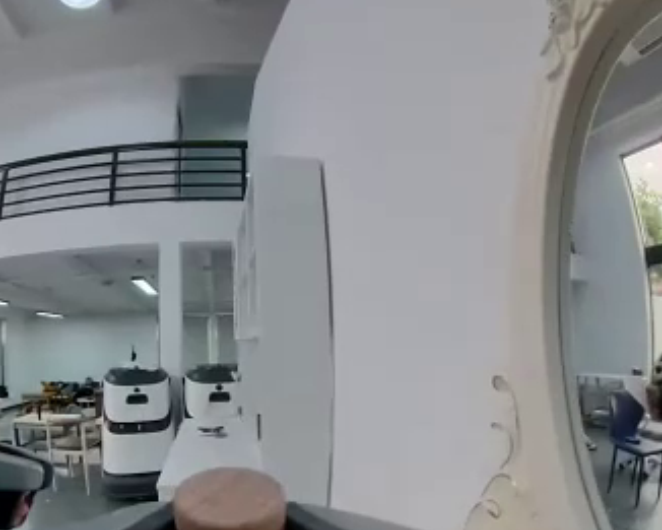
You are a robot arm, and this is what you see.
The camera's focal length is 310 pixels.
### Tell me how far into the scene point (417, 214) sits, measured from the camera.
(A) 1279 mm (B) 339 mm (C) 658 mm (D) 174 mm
C

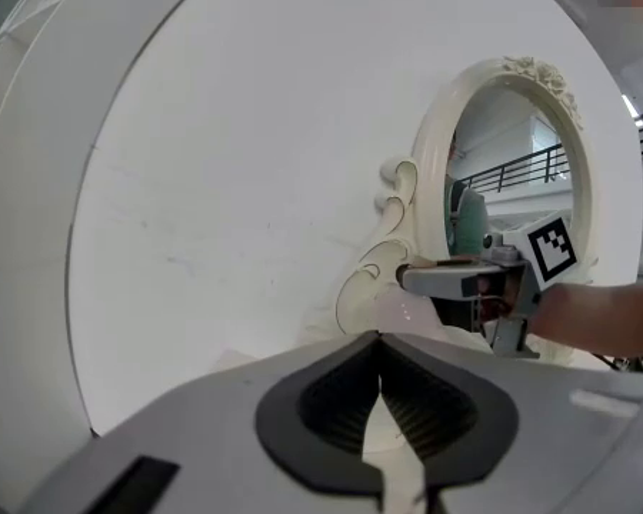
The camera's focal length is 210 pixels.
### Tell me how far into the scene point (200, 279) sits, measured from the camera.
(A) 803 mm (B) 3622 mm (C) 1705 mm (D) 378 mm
D

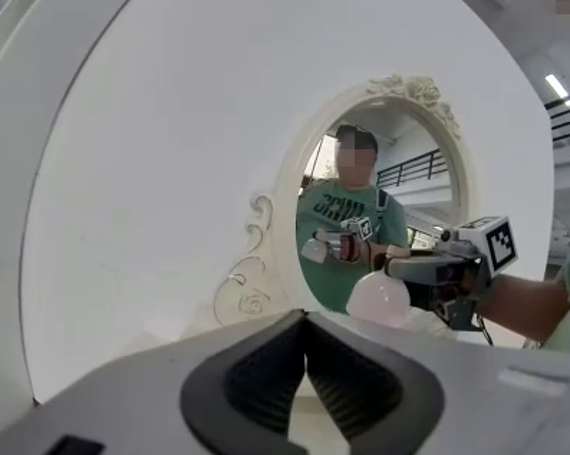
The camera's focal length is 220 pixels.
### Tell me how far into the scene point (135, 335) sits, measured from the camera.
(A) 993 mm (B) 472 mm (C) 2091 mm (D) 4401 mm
B

